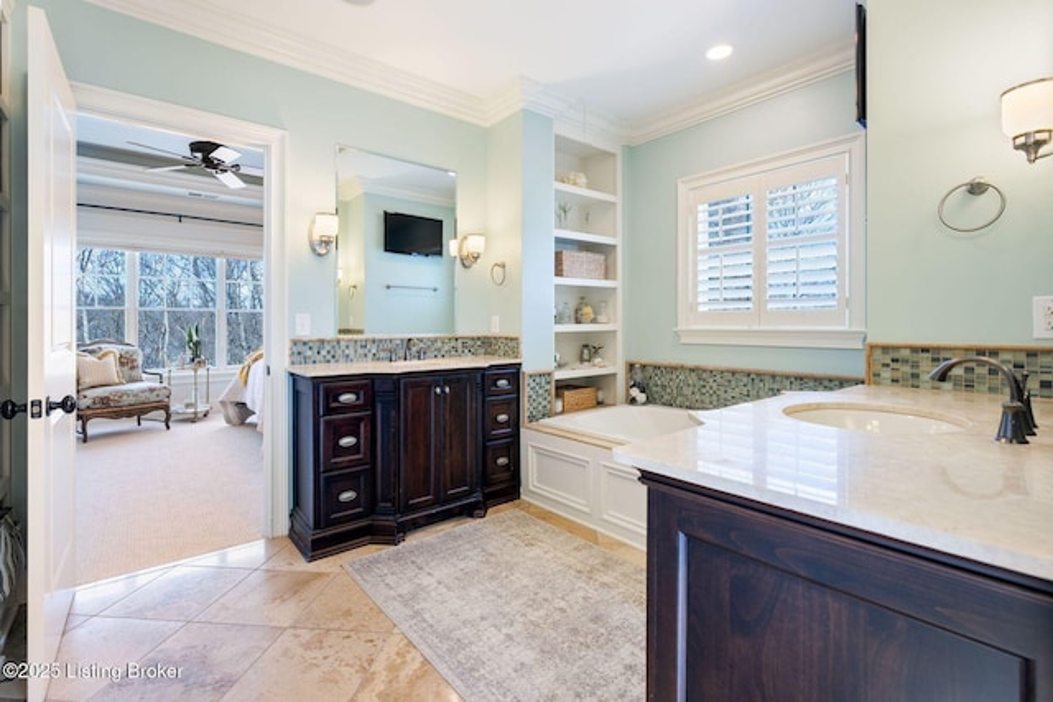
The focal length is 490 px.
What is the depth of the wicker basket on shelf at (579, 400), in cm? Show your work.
Endpoints: (555, 398), (597, 398)
True size: about 32.7 cm
Size in pixels = 597 - 555 = 42 px
Distance = focal length * true size / size in pixels = 490 * 32.7 / 42 = 381.5 cm
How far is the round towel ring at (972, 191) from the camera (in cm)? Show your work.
Endpoints: (937, 206), (1006, 206)
True size: about 23.4 cm
Size in pixels = 1006 - 937 = 69 px
Distance = focal length * true size / size in pixels = 490 * 23.4 / 69 = 166.2 cm
